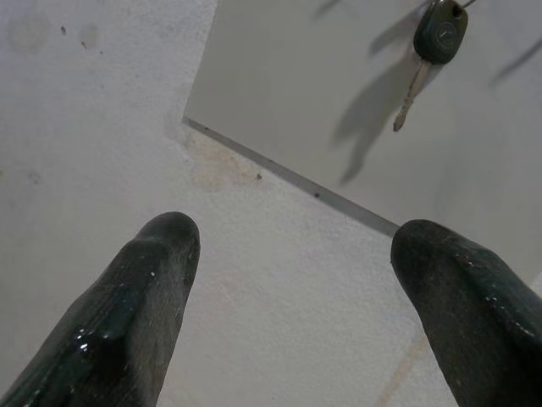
closer to camera: the spot at pixel (367, 202) or the spot at pixel (158, 172)?
spot at pixel (367, 202)

Straight-line distance, the spot at pixel (331, 316) to the spot at pixel (379, 187)? Answer in inches.
4.6

what is distance of the spot at pixel (101, 57) to the camera
Answer in inches.
13.6

Please determine whether the spot at pixel (379, 187) is closer to the camera than the spot at pixel (331, 316).
Yes.

